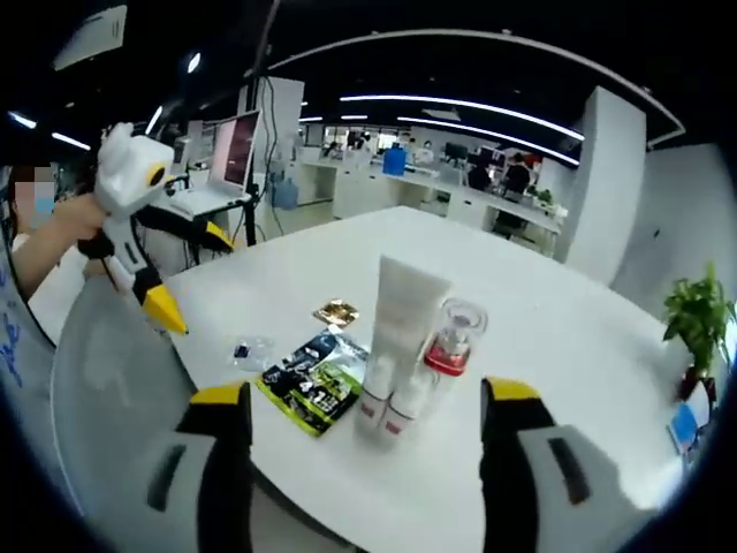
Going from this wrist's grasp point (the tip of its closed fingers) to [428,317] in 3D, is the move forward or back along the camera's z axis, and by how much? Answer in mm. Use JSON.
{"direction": "forward", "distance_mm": 52}

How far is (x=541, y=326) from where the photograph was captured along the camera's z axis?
0.426m

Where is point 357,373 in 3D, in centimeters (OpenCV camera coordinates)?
(-1.1, 13.1, 30.1)

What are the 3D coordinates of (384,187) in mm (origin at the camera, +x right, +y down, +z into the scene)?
(212, -1019, 2683)

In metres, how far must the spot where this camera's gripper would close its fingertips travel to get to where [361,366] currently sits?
0.199

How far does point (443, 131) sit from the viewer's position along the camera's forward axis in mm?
4350

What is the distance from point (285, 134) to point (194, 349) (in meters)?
4.498

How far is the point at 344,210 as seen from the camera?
10.064ft

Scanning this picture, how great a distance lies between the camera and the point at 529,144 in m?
3.580

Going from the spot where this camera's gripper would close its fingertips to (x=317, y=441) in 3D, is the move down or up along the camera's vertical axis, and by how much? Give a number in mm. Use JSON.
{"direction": "down", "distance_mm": 124}

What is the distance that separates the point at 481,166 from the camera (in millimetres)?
3805

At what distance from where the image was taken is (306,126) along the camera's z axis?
4716 mm

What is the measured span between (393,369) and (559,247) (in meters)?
2.952

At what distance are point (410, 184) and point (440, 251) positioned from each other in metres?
2.642

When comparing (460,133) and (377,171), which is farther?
(460,133)

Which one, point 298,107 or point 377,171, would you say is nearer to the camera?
point 377,171

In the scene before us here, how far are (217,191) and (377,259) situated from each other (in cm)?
55.5

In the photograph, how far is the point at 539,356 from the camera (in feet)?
1.130

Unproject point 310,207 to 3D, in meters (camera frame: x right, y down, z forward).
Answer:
(-0.850, -1.026, 3.552)

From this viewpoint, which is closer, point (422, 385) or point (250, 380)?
point (422, 385)

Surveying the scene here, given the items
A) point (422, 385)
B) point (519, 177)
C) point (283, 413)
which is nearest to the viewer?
point (422, 385)

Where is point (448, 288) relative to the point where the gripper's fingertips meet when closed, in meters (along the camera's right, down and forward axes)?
(0.049, -0.045, 0.042)

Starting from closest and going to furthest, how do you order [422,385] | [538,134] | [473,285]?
[422,385] < [473,285] < [538,134]

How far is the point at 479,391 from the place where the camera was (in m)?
0.286

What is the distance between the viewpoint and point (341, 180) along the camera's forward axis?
2.944 meters

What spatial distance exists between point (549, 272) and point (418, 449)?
2.717 feet

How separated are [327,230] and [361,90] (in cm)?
514.4
